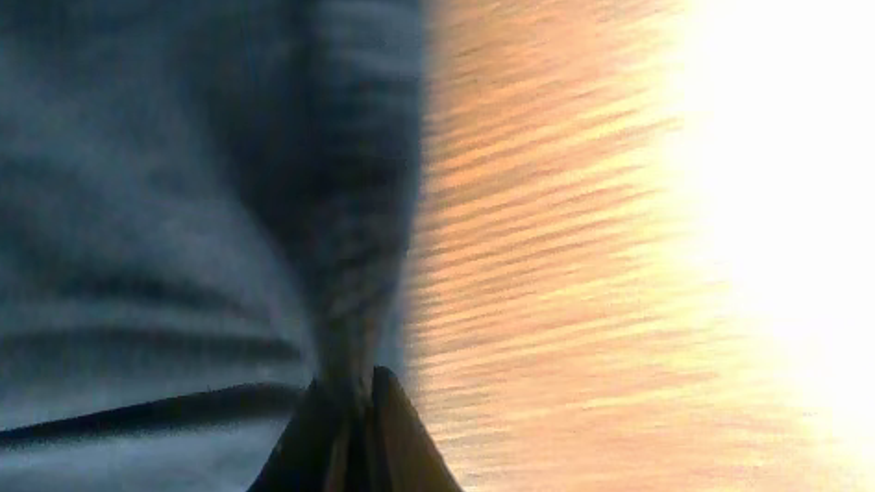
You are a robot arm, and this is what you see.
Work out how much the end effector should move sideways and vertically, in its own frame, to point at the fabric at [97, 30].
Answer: Left by 3.7 centimetres, up by 5.4 centimetres
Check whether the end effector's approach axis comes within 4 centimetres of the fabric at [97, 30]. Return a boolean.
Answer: False
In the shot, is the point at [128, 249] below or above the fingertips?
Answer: Above
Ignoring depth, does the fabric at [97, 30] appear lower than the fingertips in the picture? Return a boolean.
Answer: False
